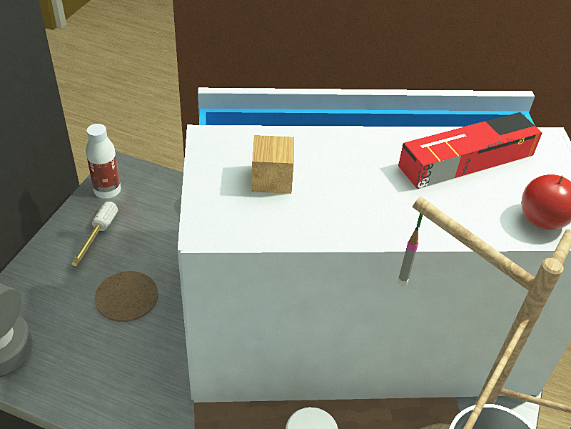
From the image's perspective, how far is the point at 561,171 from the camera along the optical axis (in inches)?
32.93

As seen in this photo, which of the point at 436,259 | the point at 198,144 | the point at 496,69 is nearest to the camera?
the point at 436,259

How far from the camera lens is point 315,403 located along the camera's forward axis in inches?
36.94

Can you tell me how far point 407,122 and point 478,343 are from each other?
1.032ft

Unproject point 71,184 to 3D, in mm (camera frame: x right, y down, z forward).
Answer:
(-425, -59, 1383)

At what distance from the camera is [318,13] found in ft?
4.119

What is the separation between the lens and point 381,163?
83.0 cm

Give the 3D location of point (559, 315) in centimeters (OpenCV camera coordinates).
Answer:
(32.7, 12.0, 83.0)

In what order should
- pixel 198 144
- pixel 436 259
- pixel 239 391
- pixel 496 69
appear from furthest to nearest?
1. pixel 496 69
2. pixel 239 391
3. pixel 198 144
4. pixel 436 259

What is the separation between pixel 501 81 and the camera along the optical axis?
1.209 meters

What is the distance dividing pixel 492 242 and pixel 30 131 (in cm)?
82.3

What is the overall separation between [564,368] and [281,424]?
1.456 metres

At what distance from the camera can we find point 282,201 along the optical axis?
30.55 inches

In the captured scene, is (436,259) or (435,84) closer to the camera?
(436,259)

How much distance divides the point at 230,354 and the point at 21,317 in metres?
0.326

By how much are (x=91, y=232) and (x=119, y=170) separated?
170 millimetres

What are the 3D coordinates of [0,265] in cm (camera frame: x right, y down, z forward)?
(-50.7, 9.1, 123.8)

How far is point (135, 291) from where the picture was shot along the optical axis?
3.449 ft

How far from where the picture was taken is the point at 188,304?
0.778m

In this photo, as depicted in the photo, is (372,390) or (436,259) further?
(372,390)

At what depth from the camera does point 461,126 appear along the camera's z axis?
98.0cm

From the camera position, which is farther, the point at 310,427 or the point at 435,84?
the point at 435,84

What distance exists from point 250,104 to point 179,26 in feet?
1.733
